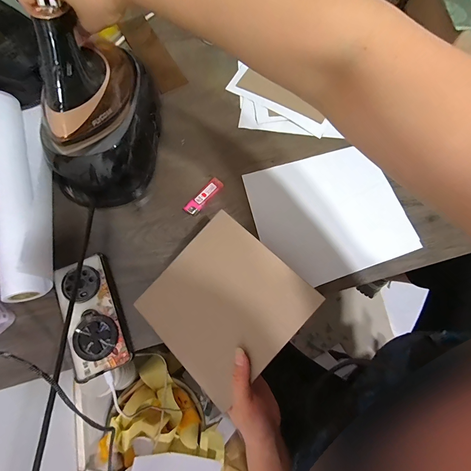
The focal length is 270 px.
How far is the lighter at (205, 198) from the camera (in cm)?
45.2
